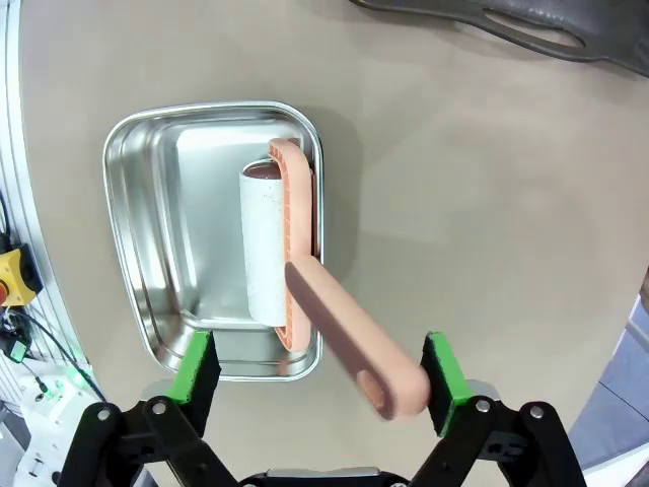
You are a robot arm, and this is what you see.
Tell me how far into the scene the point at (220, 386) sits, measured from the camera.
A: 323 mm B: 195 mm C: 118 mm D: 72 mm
A

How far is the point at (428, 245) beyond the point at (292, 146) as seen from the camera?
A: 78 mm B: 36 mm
A

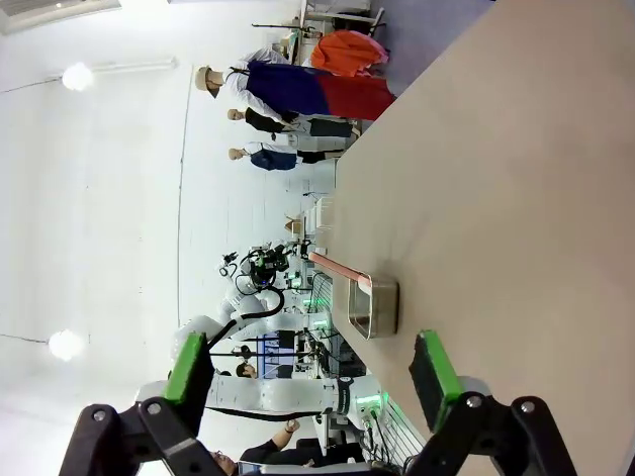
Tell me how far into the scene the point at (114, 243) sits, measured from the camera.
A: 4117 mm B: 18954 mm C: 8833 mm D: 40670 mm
A

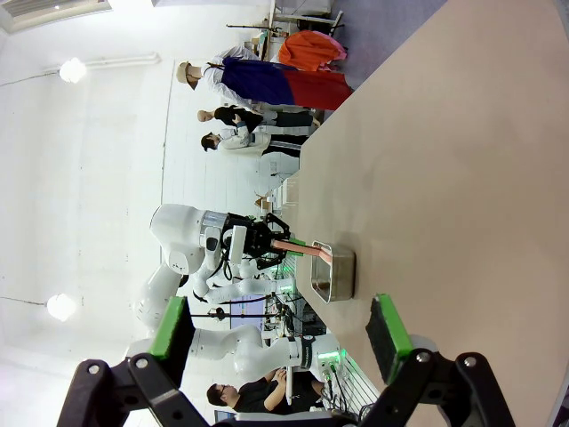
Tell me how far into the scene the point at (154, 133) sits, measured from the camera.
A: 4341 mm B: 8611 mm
A

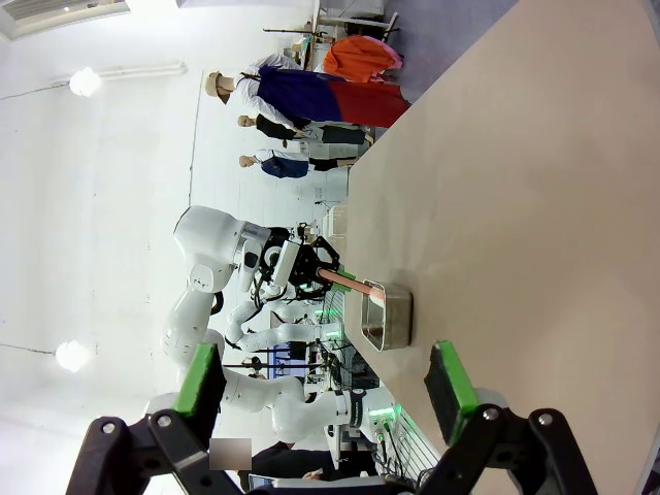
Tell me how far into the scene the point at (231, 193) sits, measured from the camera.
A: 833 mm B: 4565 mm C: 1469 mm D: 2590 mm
B

